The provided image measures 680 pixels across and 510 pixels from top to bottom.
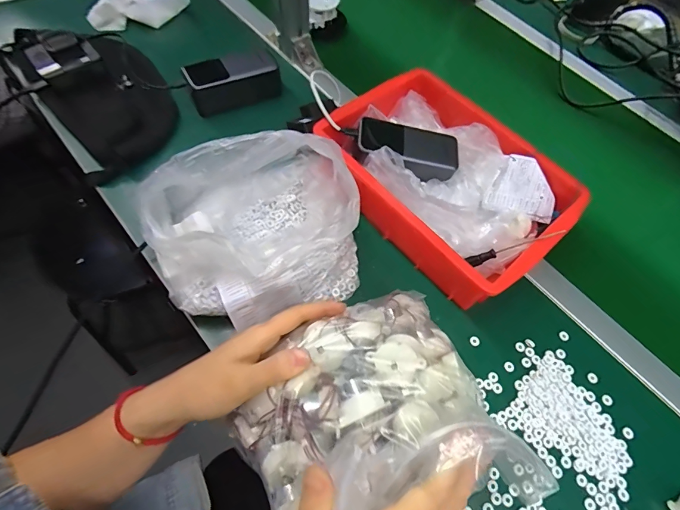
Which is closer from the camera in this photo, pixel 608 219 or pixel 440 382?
pixel 440 382

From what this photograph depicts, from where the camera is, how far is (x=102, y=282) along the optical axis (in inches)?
30.44

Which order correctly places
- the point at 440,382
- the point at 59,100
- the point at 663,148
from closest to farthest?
the point at 440,382 → the point at 59,100 → the point at 663,148

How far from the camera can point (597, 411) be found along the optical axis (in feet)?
1.29

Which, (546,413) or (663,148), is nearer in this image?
(546,413)

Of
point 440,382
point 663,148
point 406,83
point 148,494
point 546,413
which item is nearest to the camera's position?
point 440,382

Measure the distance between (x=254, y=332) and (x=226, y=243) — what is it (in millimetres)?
93

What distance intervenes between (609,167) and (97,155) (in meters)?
0.97

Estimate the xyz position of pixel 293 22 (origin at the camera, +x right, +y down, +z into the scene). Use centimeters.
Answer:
(-7.1, -37.1, 62.2)

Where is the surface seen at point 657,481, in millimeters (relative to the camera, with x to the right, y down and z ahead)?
(325, 231, 364)

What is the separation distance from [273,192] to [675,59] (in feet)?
2.68

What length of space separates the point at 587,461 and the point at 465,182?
1.084 feet

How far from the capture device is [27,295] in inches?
53.46

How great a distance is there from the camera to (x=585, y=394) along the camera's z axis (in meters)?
0.40

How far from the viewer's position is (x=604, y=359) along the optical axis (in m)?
0.42

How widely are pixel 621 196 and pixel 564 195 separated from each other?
52.5 centimetres

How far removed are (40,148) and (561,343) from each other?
4.482 feet

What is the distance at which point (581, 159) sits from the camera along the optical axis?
0.86 meters

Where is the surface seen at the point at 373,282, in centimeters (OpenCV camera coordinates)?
(4.2, 3.4, 46.4)

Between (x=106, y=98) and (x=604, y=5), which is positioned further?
(x=604, y=5)

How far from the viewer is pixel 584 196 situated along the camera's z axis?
430mm

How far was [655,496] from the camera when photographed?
0.36m

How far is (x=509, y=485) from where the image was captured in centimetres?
36.3
